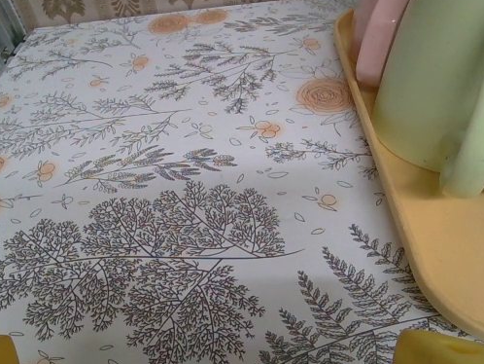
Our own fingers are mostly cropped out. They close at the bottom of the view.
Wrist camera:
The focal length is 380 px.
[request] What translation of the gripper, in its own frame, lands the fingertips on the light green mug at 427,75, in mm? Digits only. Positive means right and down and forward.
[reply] +103, -53, +112
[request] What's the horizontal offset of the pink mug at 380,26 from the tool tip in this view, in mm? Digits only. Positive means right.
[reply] +97
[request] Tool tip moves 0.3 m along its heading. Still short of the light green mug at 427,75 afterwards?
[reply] no
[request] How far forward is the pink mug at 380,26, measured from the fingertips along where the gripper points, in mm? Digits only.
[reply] 156
